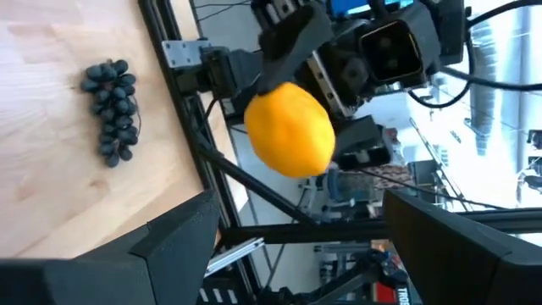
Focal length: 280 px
sideways alignment to the yellow-green fruit ... left 0.2 centimetres
the yellow-green fruit up/down from approach axis (gripper frame) ... up 2.0 centimetres
TCP advance needed to reach the yellow-green fruit ... 6.5 centimetres
